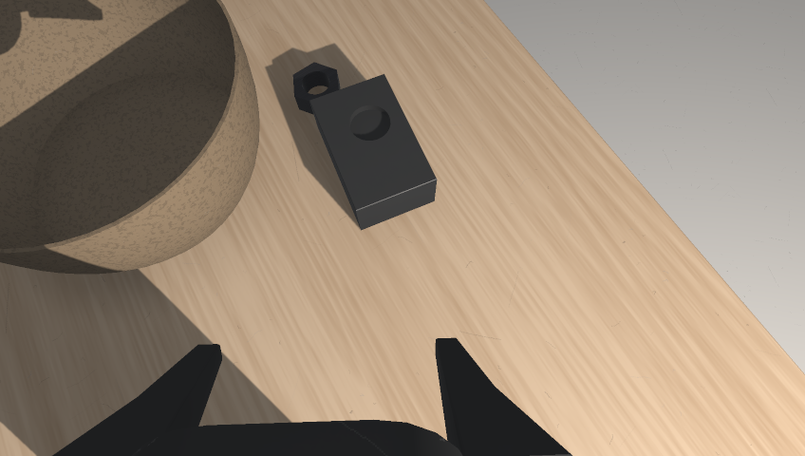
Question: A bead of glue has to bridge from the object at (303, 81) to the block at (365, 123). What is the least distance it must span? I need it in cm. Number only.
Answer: 0.9

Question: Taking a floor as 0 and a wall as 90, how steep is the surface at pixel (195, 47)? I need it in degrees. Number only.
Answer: 71

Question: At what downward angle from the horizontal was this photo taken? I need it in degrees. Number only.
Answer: 69

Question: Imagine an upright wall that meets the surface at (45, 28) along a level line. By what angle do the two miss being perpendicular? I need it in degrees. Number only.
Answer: 80

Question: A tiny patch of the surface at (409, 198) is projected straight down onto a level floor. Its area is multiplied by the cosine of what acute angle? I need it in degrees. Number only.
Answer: 90

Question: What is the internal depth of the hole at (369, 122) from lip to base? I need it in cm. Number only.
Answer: 0.6

